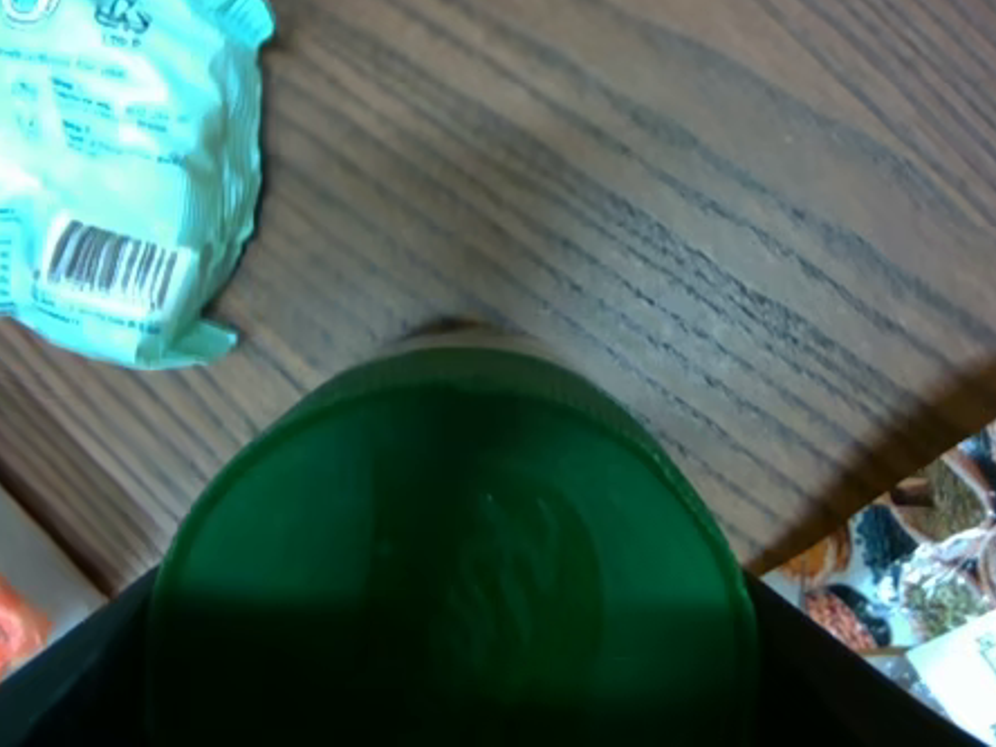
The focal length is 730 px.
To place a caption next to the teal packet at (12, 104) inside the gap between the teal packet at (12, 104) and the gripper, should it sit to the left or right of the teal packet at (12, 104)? right
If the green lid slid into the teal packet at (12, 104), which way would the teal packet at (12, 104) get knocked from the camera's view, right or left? left
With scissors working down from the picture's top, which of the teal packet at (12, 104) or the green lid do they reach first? the teal packet
